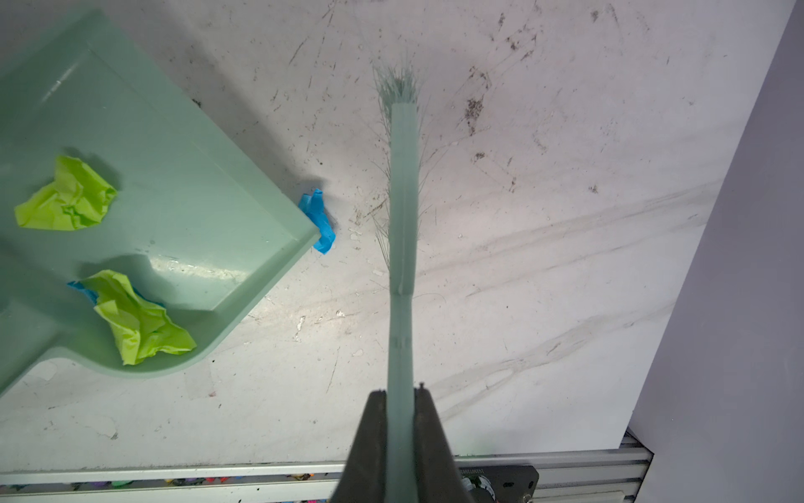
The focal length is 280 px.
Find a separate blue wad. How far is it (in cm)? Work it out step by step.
Position in the image: (311, 205)
Endpoints: (309, 195), (326, 252)
Size in pixels = √((326 - 309)² + (252 - 195)²) = 59 px
Real size ≈ 4.3 cm
Distance from the camera = focal length · real size / size in pixels = 280 · 4.3 / 59 = 20.4 cm
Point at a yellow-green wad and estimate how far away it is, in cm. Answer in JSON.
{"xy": [71, 203], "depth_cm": 14.2}
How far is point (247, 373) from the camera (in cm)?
23.4
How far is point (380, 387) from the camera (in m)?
0.271
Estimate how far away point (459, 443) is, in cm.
31.3
